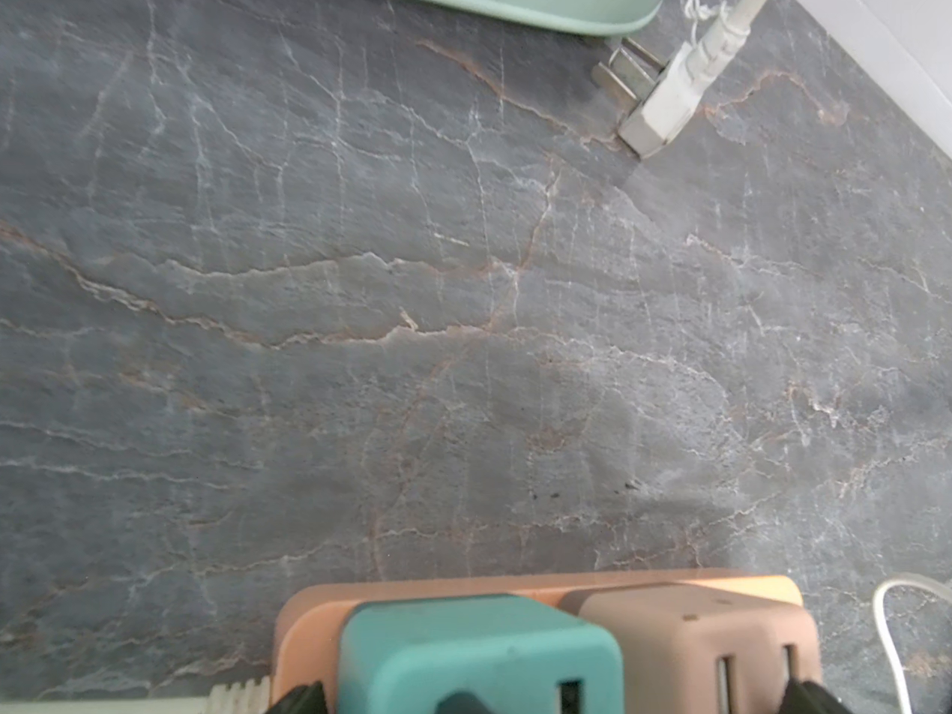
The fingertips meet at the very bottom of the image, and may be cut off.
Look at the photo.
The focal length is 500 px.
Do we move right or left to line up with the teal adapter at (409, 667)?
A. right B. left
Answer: B.
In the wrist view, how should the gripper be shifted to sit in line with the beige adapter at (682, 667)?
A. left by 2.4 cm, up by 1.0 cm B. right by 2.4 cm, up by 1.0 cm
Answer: B.
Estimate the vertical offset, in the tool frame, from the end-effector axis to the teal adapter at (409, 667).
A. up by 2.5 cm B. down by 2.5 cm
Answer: A.
